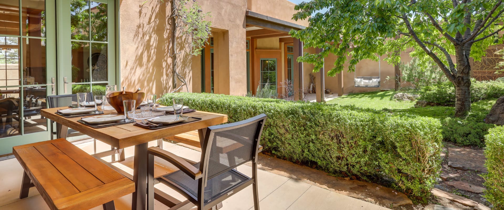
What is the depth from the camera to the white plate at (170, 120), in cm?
207.2
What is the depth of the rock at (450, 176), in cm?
313.5
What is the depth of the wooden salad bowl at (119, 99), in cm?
237.7
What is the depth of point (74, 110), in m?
2.54
